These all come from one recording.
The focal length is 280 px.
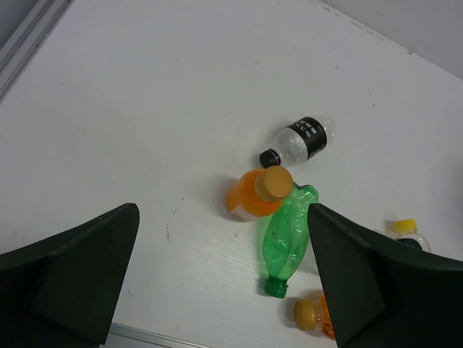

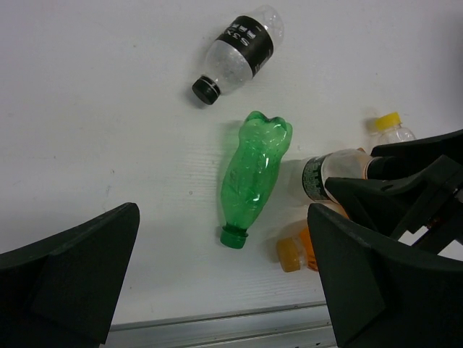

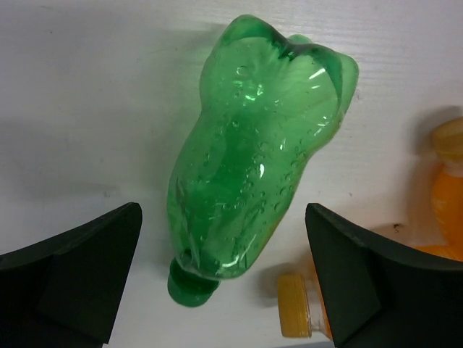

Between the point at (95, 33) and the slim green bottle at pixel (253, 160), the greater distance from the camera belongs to the point at (95, 33).
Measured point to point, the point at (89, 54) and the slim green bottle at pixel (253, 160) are 9.7cm apart.
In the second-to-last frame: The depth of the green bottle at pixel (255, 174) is 30.5cm.
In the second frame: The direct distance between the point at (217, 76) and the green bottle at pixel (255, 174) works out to 12.1cm.
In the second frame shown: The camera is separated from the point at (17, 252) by 8.5cm.
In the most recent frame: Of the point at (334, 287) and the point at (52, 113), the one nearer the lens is the point at (334, 287).
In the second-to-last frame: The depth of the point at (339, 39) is 41.4cm.
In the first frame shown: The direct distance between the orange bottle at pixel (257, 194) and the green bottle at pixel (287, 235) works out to 8.5cm.
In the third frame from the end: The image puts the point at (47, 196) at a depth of 34.8cm.
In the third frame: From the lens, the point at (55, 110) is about 14.1cm away.
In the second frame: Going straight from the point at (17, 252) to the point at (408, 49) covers 55.4cm.
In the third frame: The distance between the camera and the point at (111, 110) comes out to 14.5cm.
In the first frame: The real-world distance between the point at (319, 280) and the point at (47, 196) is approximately 39.0cm.
